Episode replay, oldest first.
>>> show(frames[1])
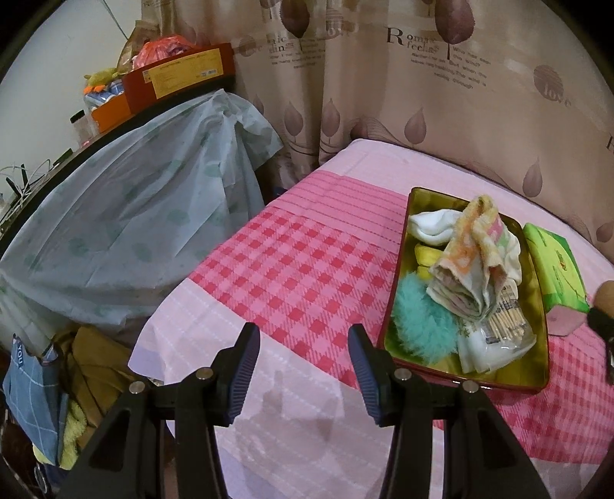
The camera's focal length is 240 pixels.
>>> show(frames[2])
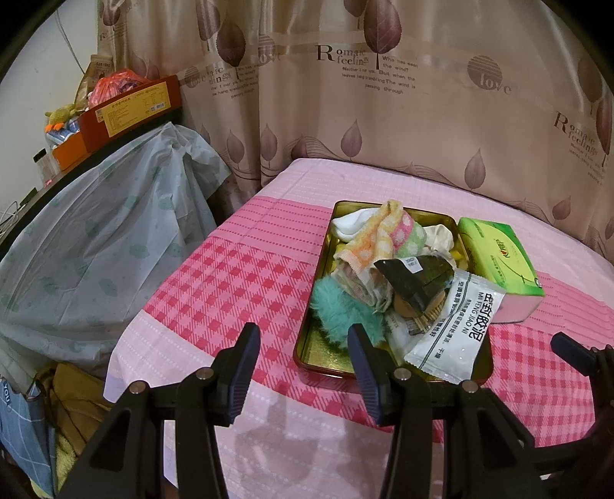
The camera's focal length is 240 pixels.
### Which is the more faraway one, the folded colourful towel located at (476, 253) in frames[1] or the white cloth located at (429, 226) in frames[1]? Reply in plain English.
The white cloth.

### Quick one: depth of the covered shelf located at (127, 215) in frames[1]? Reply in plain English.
Roughly 50 cm.

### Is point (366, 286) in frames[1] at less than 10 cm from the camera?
no

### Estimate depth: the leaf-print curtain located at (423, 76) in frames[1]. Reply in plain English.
Estimated at 32 cm.

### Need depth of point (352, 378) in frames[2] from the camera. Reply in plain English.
Roughly 16 cm.

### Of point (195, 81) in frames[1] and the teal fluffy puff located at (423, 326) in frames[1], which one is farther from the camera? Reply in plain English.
That would be point (195, 81) in frames[1].

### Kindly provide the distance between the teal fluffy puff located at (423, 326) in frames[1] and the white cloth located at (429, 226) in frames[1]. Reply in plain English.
Around 11 cm, point to point.

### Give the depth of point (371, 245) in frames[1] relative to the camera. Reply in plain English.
Looks like 28 cm.

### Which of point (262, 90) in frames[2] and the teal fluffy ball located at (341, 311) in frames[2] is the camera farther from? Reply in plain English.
Point (262, 90) in frames[2], by depth.

